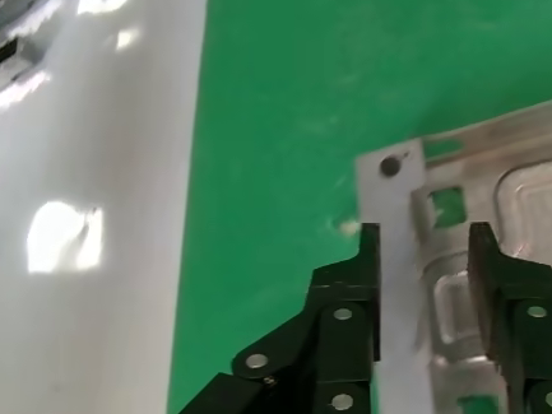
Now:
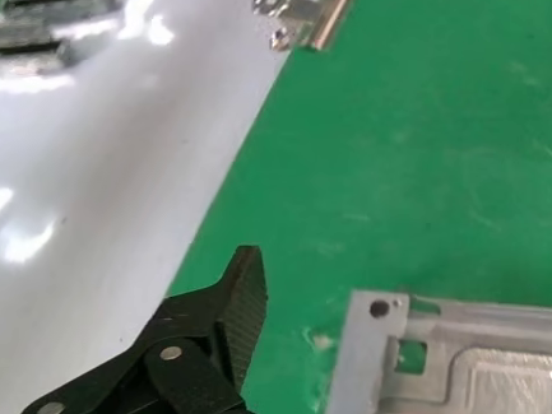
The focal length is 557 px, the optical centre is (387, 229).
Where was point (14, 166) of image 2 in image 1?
[29, 175]
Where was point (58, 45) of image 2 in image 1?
[15, 44]
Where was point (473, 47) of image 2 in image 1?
out of view
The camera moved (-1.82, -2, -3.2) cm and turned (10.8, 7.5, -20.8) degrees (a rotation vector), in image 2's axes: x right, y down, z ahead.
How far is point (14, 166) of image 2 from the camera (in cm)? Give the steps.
In image 1: (29, 175)
Lens distortion: small
Without the rotation = (29, 175) rotated by (-10.8, -7.5, 20.8) degrees = (-44, 131)
Parallax in x = -44 - 14 = -58 px
Pixels from centre = -44 - 387 = -431 px
Depth = (focal length * move right - pixels from centre * move ahead) / parallax = (557 * (-1.82) - (-431) * (-3.2)) / (-58) = (-1013.74 - 1379.2) / (-58) = -2392.94 / (-58) = 41.3 cm
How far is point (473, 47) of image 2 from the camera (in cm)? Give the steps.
In image 1: out of view, so can't triangulate
Depth by eye ~ 31.1 cm
